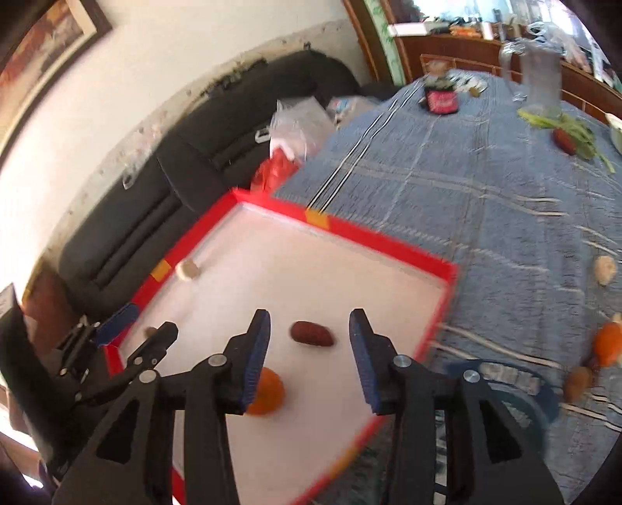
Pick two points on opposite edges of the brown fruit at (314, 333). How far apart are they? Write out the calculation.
Actual span ≈ 3.1 cm
Edge pixels: (289, 329), (333, 337)
Span in pixels = √((333 - 289)² + (337 - 329)²) = 45 px
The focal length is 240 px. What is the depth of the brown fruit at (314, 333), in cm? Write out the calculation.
Depth = focal length · actual span / span in pixels = 240 · 3.1 / 45 = 16.5 cm
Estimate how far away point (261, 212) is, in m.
0.270
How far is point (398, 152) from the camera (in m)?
0.263
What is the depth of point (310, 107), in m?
0.665
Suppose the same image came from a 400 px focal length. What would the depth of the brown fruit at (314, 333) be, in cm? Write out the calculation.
Depth = focal length · actual span / span in pixels = 400 · 3.1 / 45 = 27.6 cm
